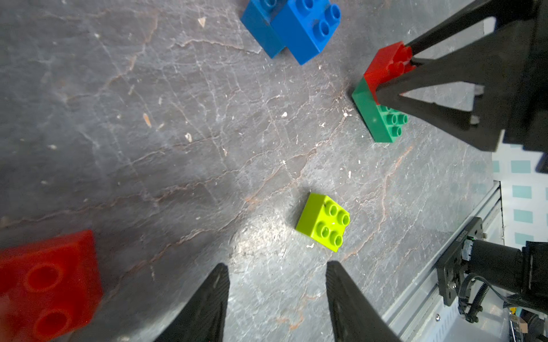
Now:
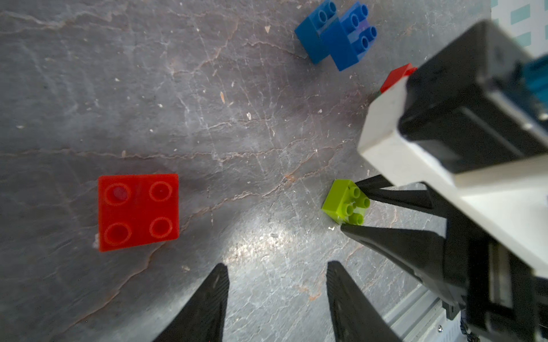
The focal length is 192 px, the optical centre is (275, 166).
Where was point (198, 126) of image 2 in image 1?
[116, 163]
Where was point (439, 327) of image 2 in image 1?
[437, 316]
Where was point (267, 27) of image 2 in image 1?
[202, 20]
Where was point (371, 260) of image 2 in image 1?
[360, 268]
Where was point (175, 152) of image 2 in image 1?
[86, 202]
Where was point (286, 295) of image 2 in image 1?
[262, 333]
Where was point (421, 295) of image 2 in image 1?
[417, 287]
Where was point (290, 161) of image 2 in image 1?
[251, 181]
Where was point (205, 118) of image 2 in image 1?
[125, 151]
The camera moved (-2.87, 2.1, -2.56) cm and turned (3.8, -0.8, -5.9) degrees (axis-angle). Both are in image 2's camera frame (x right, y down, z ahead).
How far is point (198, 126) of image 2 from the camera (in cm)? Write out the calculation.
Match in image 1: (116, 163)
Lens distortion: small
With the camera's turn undone = (116, 163) rotated by (-3.8, 0.8, 5.9) degrees = (121, 160)
Disparity in x = 121 - 198 = -77 px
Pixels from centre = 121 - 275 = -154 px
Depth = (focal length * move right - pixels from centre * move ahead) / disparity = (192 * (-2.87) - (-154) * (-2.56)) / (-77) = (-551.04 - 394.24) / (-77) = -945.28 / (-77) = 12.3 cm
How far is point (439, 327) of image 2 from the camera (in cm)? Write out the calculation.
Match in image 1: (437, 316)
Lens distortion: small, but non-square pixels can throw off triangulation
Depth by eye ~ 28.9 cm
